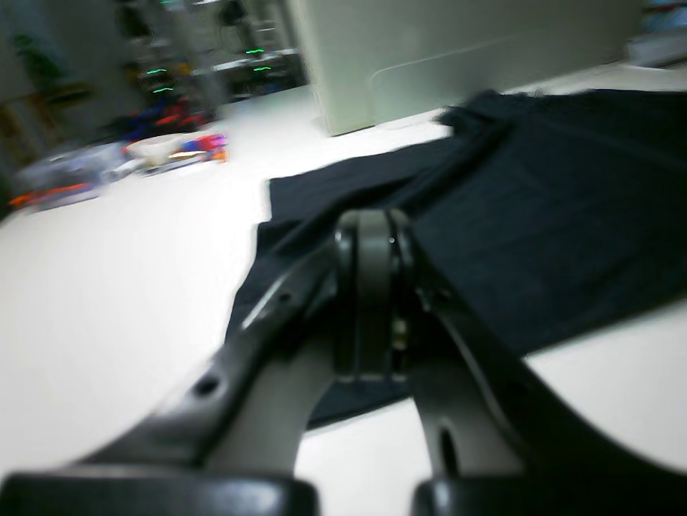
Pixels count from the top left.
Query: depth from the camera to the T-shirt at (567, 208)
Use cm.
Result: ~37.1 cm
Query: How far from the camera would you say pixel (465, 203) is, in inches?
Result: ~17.4 in
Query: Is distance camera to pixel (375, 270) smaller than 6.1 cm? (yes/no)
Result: no
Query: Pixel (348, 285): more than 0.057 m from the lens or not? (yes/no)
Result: yes
